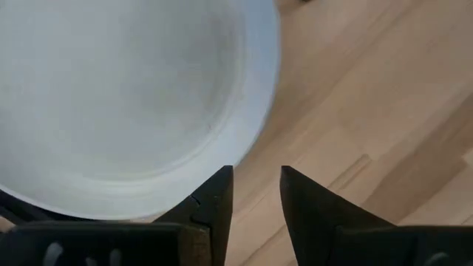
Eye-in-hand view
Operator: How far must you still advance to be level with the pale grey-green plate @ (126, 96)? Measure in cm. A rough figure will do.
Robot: 6 cm
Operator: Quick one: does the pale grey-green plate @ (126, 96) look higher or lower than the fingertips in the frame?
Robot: higher
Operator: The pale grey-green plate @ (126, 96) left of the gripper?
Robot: yes
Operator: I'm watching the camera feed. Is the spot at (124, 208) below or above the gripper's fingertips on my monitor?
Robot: below
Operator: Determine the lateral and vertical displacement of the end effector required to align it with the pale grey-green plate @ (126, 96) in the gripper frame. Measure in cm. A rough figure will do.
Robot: left by 8 cm / up by 3 cm
